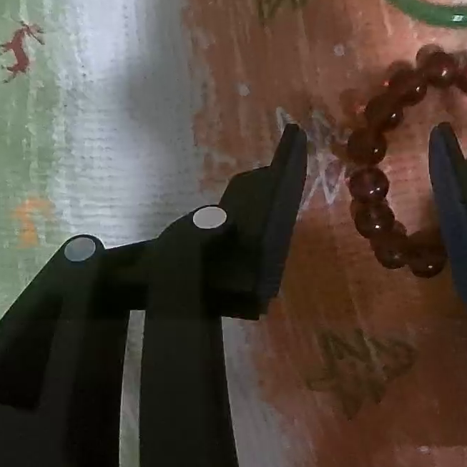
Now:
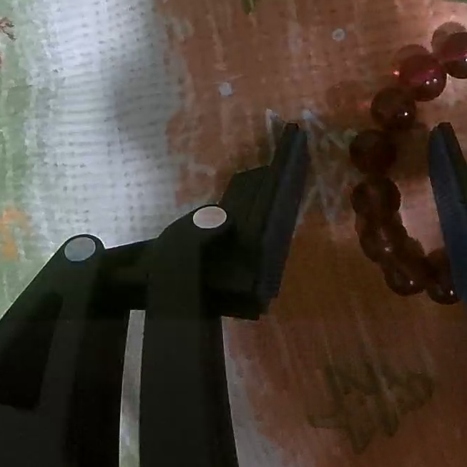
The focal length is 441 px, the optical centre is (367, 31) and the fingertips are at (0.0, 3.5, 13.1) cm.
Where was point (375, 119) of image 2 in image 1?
[368, 121]
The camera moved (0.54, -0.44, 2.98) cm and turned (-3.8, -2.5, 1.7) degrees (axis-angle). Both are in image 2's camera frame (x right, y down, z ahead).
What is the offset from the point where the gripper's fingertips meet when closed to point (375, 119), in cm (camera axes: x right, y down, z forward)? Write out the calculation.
In image 1: (368, 121)
Lens distortion: small
Without the rotation = (368, 121) rotated by (3.8, 2.5, -1.7) degrees = (389, 91)
Disparity in y = 91 − 119 = -28 px
Pixels from centre = 91 − 31 = 60 px
Depth = (focal length × move down − pixels from centre × move ahead) / disparity = (441 × (-0.44) − 60 × 2.98) / (-28) = (-194.04 − 178.8) / (-28) = -372.84 / (-28) = 13.3 cm
Right of the camera = (x − centre x) × depth / focal length = (375 − 367) × 13.3 / 441 = 0.2 cm
Down from the camera = (y − centre y) × depth / focal length = (119 − 31) × 13.3 / 441 = 2.7 cm
Offset = (right, down, depth) − fingertips = (0.2, 2.7, 13.3) − (0.0, 3.5, 13.1) = (0.2, -0.8, 0.2) cm
Between the fingers? yes
